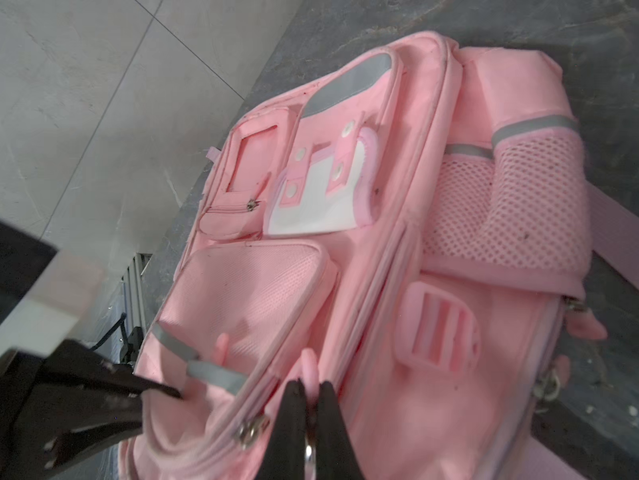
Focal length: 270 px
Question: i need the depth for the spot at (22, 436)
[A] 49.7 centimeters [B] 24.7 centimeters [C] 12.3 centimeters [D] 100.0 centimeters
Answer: [C] 12.3 centimeters

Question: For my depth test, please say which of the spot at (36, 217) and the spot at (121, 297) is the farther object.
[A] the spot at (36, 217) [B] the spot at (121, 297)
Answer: [B] the spot at (121, 297)

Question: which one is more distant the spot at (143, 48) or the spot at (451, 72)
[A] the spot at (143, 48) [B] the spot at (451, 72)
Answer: [A] the spot at (143, 48)

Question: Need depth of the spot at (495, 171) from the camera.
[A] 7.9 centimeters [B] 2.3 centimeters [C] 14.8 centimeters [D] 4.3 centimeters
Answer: [C] 14.8 centimeters

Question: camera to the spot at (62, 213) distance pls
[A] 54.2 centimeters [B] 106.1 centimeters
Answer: [A] 54.2 centimeters

